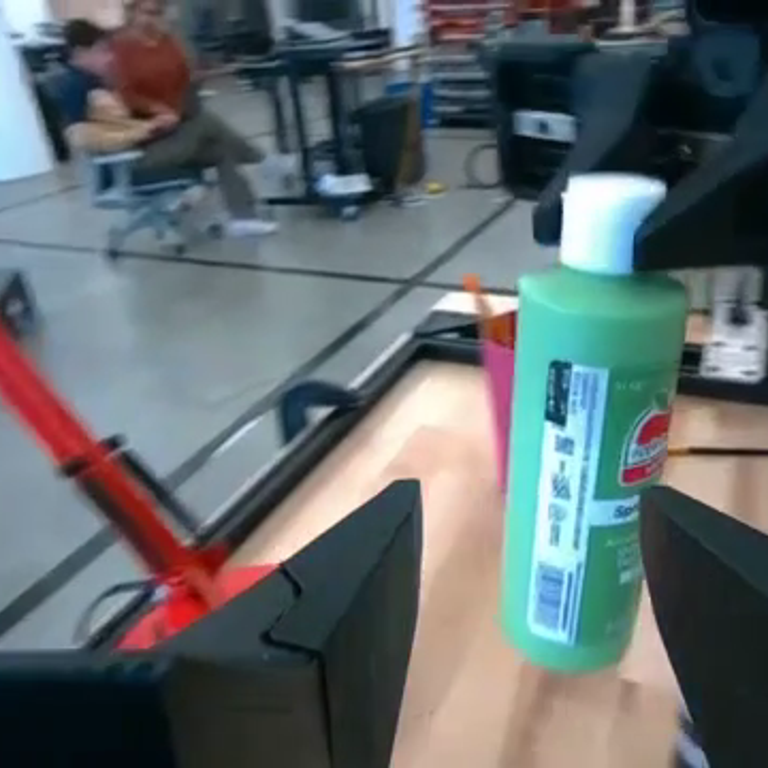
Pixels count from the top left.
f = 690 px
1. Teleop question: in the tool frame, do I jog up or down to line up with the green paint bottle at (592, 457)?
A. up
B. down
B
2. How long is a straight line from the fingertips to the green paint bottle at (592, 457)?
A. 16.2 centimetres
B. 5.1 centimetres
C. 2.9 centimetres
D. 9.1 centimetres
D
